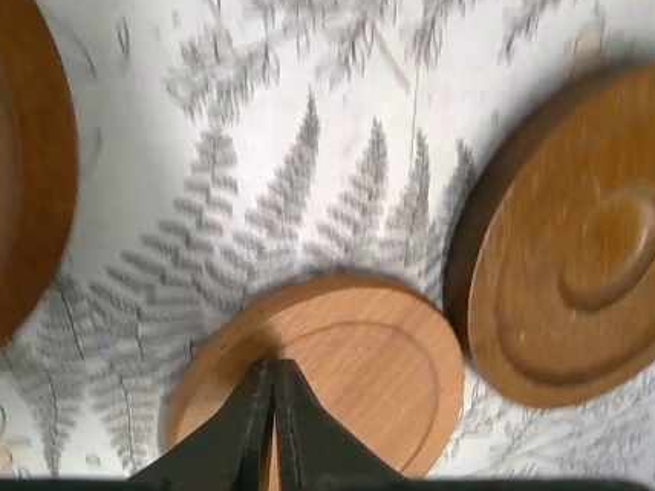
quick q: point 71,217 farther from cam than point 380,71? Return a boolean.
False
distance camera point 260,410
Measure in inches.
4.1
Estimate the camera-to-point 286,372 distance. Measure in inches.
5.0
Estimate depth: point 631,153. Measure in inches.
6.6
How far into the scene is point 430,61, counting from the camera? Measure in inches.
5.6
